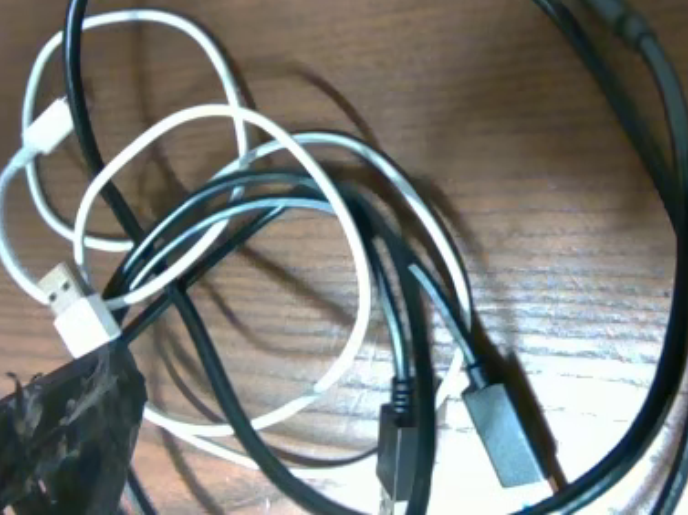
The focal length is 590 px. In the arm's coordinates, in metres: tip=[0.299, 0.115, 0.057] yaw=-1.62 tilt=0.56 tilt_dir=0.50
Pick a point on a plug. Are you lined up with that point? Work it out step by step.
Plug: at (84, 320)
Spot straight below the gripper: (506, 323)
Gap right in the image ≈ -0.123 m
Gap up in the image ≈ -0.003 m
Image right, in the arm's axes = (cos(yaw), sin(yaw)) = (cos(-1.62), sin(-1.62)) = (-0.049, -0.999)
Image up, in the arm's axes = (-sin(yaw), cos(yaw)) = (0.999, -0.049)
Move = gap right * image right + gap up * image up = -0.123 * (-0.049, -0.999) + (-0.003) * (0.999, -0.049) = (0.003, 0.123) m
New position = tip + move = (0.299, 0.115) + (0.003, 0.123) = (0.302, 0.238) m
Length of the move = sqrt(0.003^2 + 0.123^2) = 0.123 m
Lined up (within 0.02 m)? 0.123 >= 0.02, so no
